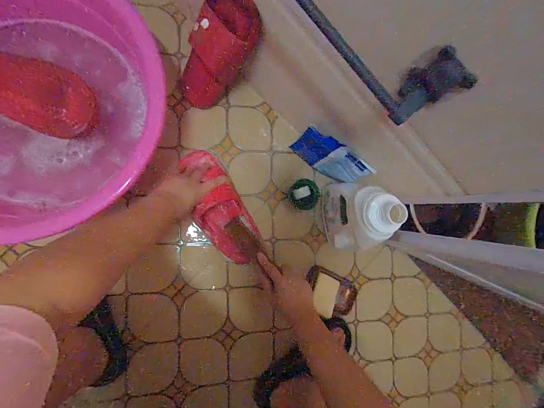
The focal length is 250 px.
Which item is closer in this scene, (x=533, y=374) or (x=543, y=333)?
(x=543, y=333)

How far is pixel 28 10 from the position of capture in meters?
0.477

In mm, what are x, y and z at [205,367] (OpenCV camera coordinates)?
(-146, 359, 549)

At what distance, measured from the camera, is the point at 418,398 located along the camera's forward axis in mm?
647

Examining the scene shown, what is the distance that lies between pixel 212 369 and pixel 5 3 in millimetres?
816

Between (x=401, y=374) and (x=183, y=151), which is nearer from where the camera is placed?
(x=183, y=151)

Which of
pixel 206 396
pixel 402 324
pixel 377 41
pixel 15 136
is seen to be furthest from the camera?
pixel 402 324

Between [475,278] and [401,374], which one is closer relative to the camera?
[475,278]

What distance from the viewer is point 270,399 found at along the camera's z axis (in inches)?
21.03

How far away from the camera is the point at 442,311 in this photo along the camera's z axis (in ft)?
2.114

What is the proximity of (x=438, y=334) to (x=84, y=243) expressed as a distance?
2.764 feet

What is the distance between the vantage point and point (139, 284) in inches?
20.51

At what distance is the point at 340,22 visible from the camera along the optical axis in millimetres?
624

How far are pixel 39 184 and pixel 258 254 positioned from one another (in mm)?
439

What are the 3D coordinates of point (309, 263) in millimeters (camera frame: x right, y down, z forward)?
(88, 140, 593)

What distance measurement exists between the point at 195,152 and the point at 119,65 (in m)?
0.212

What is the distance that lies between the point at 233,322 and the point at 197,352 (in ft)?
0.325

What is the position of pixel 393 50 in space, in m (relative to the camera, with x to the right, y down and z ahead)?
(0.274, -0.349, 0.567)

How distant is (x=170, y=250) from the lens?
539 mm

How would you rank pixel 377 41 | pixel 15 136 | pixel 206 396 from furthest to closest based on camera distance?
pixel 377 41
pixel 206 396
pixel 15 136

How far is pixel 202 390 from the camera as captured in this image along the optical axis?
21.07 inches

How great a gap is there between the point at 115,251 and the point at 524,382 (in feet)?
3.134

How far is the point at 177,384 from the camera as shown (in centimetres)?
52.6
